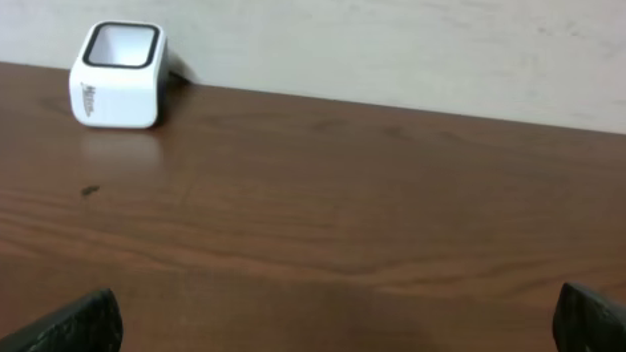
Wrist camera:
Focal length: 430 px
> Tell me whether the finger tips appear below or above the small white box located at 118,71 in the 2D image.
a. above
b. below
b.
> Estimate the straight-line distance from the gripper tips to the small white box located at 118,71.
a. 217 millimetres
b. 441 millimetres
b.
